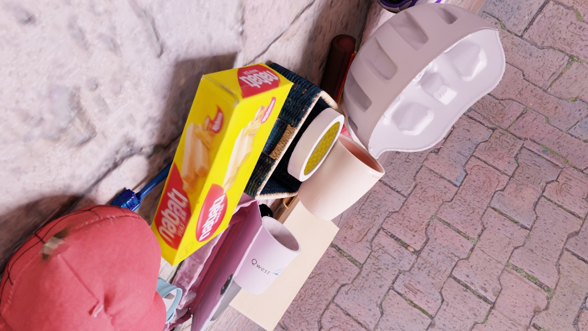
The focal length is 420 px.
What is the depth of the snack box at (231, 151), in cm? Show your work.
Edge pixels: (263, 63), (170, 265)
Real span ≈ 21.5 cm
Span in pixels = √((263 − 170)² + (265 − 63)²) = 222 px
Depth = focal length × real span ÷ span in pixels = 420 × 21.5 ÷ 222 = 40.7 cm
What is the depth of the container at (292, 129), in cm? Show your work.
Edge pixels: (284, 67), (258, 200)
Real span ≈ 17.6 cm
Span in pixels = √((284 − 258)² + (200 − 67)²) = 136 px
Depth = focal length × real span ÷ span in pixels = 420 × 17.6 ÷ 136 = 54.4 cm
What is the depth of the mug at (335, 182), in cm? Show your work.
Edge pixels: (365, 149), (314, 215)
Real span ≈ 11.9 cm
Span in pixels = √((365 − 314)² + (215 − 149)²) = 83 px
Depth = focal length × real span ÷ span in pixels = 420 × 11.9 ÷ 83 = 60.2 cm
